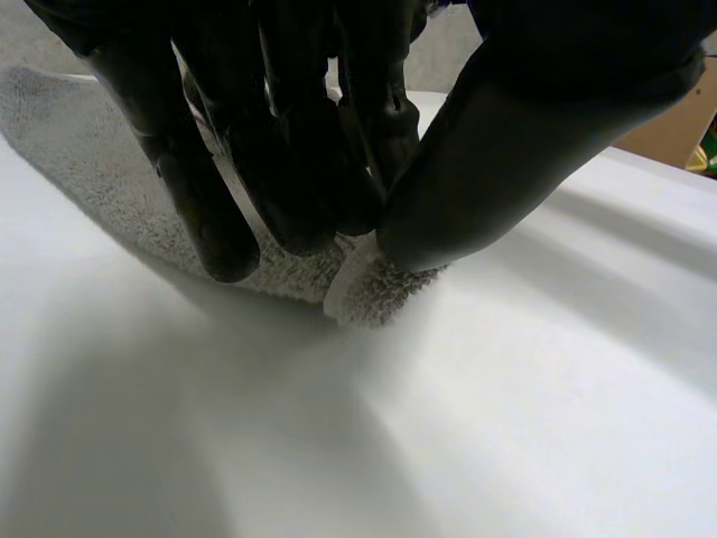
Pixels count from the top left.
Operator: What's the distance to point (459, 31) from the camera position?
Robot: 894 mm
